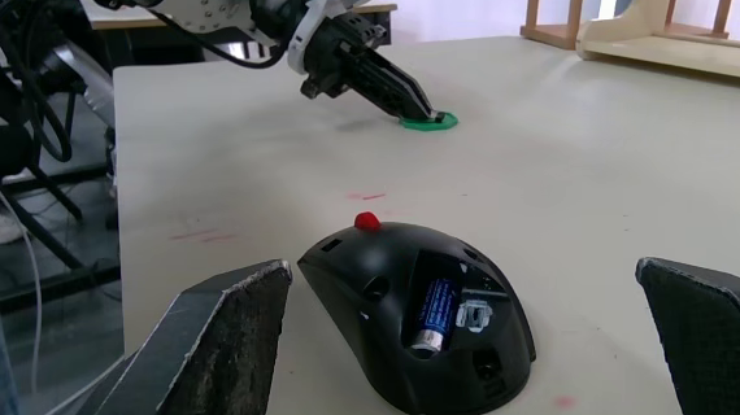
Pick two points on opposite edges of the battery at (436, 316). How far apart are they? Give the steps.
Real span ≈ 1.1 cm
Endpoints: (419, 311), (452, 321)
Span in the image = √((452 - 419)² + (321 - 311)²) = 34 px
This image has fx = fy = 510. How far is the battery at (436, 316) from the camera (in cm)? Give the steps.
Depth = focal length × real span / span in the image = 510 × 1.1 / 34 = 16.5 cm
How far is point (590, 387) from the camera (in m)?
0.17
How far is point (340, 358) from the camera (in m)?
0.19
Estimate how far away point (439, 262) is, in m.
0.19
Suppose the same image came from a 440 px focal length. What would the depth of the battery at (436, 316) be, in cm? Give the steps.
Depth = focal length × real span / span in the image = 440 × 1.1 / 34 = 14.2 cm
